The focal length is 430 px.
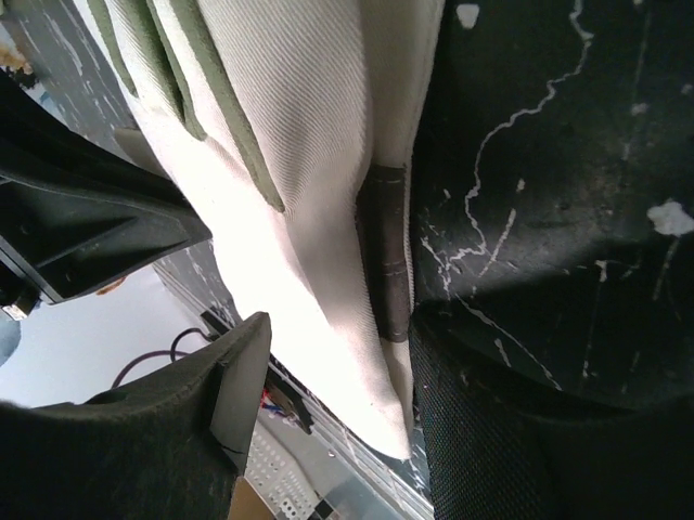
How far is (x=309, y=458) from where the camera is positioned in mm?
570

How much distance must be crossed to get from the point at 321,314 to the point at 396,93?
0.079 meters

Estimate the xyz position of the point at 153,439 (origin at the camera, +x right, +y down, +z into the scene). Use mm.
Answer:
(-27, 24, 58)

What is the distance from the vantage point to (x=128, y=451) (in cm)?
5.2

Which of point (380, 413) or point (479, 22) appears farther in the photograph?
point (380, 413)

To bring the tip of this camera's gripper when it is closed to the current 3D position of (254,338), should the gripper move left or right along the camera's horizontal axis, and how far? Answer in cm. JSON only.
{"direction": "left", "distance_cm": 2.3}

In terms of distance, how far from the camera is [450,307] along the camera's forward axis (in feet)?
0.429

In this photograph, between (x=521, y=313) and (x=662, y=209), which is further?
(x=521, y=313)

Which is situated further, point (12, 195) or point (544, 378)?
point (12, 195)

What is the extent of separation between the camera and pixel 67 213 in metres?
0.191

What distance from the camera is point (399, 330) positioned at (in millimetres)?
139

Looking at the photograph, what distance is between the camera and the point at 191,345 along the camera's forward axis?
77.3 centimetres

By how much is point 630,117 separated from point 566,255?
0.102 feet

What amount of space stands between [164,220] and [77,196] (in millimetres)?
37

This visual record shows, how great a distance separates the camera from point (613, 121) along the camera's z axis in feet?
0.220

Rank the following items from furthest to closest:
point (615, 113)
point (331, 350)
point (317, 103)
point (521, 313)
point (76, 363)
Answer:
1. point (76, 363)
2. point (331, 350)
3. point (521, 313)
4. point (317, 103)
5. point (615, 113)

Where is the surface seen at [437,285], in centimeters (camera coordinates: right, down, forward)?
(2.7, 0.6, 12.9)

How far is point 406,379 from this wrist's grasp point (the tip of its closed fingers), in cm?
3.5

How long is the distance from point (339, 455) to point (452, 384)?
375mm

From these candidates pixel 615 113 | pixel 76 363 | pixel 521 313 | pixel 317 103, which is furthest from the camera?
pixel 76 363

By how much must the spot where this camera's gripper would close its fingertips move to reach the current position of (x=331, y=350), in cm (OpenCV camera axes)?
(-0.4, 1.3, 1.2)

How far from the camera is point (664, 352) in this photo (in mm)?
84

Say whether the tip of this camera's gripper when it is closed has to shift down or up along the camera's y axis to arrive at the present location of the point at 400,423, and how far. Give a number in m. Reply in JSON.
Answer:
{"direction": "down", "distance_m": 0.045}

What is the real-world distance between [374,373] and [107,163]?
0.539ft

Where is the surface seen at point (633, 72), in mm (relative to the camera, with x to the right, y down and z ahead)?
(42, -28, 61)

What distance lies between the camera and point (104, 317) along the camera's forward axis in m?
0.668

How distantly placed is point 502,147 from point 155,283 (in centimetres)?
71.8
